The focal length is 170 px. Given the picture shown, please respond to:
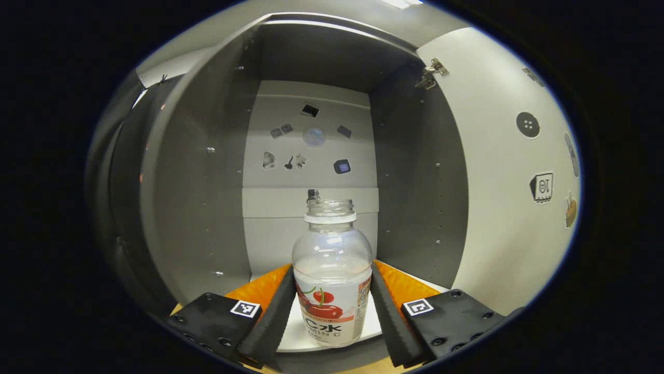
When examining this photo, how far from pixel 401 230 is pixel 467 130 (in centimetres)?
27.7

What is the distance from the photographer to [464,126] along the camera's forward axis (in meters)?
0.192

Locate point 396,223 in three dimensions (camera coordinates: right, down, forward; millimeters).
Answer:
(156, 96, 368)

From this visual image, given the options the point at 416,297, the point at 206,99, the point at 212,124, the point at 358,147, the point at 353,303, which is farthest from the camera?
the point at 358,147

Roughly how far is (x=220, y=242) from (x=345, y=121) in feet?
1.517

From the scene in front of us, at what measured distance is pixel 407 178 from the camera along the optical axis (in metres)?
0.343

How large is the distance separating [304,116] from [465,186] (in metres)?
0.426

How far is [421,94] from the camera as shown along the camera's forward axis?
0.274 m

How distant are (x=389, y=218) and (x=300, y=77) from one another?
537 millimetres

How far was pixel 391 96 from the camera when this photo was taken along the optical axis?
1.232 ft

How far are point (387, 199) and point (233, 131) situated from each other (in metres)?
0.395

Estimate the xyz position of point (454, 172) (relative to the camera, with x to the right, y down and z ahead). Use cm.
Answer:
(20.9, -3.0, 22.5)

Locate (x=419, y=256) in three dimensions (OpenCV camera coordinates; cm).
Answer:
(18.3, 15.9, 28.1)

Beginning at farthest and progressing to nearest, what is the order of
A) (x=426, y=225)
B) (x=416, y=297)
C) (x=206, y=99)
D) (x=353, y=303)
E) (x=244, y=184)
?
(x=244, y=184) > (x=426, y=225) > (x=206, y=99) > (x=353, y=303) > (x=416, y=297)

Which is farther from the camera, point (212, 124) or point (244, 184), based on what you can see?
point (244, 184)

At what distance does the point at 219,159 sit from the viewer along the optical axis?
0.209 metres

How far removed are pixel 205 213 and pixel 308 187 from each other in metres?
0.261

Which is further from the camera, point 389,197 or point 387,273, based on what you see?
point 389,197

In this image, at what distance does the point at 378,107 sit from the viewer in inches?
17.38

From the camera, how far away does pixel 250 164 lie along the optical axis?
1.180 ft

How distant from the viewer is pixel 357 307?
0.096 metres

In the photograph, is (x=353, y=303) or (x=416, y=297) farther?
(x=353, y=303)

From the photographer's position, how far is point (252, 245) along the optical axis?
331mm
